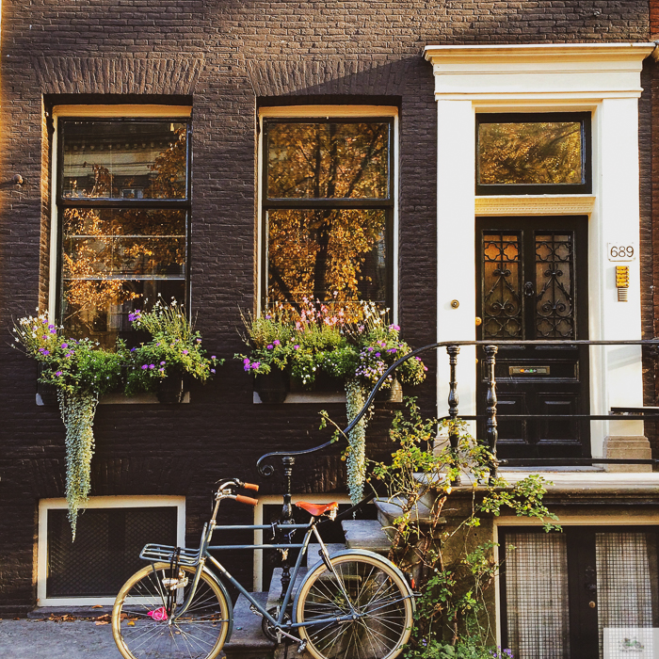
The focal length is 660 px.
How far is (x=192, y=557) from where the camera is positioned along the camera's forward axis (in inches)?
171

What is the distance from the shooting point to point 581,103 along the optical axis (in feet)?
20.4

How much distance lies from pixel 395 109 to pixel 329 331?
7.50 ft

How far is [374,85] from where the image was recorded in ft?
20.2

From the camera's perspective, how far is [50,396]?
5.82 m

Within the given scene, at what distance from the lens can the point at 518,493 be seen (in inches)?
180

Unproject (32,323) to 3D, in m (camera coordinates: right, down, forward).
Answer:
(-2.68, -0.06, 5.93)

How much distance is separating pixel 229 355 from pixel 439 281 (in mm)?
2044

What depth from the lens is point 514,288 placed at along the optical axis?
20.9ft

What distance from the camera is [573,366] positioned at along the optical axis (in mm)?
6324

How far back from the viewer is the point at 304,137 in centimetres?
646

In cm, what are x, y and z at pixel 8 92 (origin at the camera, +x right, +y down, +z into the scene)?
(-300, -221, 614)

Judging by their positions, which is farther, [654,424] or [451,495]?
[654,424]

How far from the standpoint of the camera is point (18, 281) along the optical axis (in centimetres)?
602

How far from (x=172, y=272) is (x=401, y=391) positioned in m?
2.45

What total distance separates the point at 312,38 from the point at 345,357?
10.0 ft

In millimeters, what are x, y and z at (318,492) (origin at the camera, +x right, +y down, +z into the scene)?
(-98, 1481, 5949)

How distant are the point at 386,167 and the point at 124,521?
4.15 m

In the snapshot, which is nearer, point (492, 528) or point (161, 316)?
point (492, 528)

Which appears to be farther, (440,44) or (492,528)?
(440,44)

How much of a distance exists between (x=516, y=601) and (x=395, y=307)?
8.93 ft
